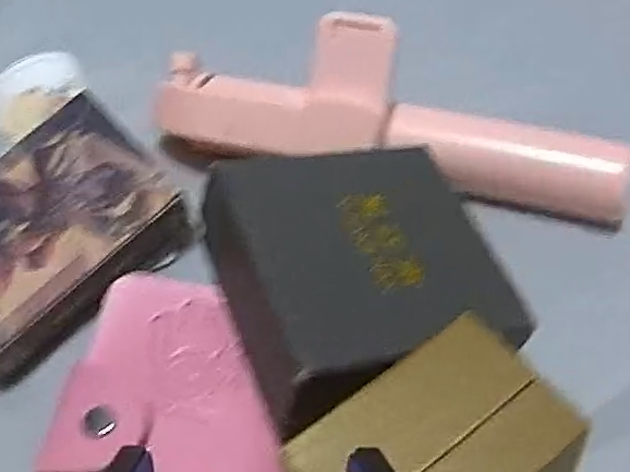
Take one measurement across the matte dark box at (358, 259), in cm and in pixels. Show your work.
Actual span ≈ 7.7 cm
Edge pixels: (230, 310), (468, 217)
Span in the image = √((468 - 230)² + (310 - 217)²) = 256 px
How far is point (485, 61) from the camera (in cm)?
33.8
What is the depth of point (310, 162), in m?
0.244
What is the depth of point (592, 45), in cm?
33.8
